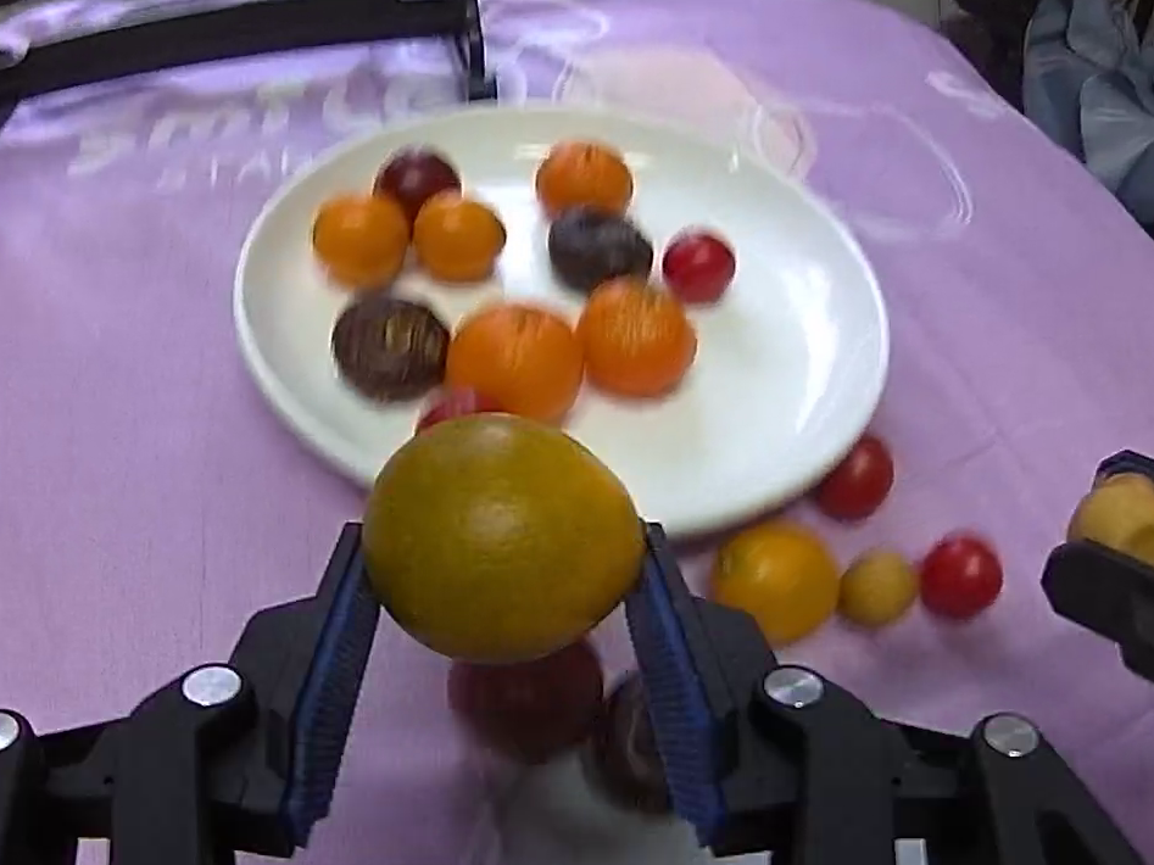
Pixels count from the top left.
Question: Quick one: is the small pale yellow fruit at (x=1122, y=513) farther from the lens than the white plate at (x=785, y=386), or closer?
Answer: closer

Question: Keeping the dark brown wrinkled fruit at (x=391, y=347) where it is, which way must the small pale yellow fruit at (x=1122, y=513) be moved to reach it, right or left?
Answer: left

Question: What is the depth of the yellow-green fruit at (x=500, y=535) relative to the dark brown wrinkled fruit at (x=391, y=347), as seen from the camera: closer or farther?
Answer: closer

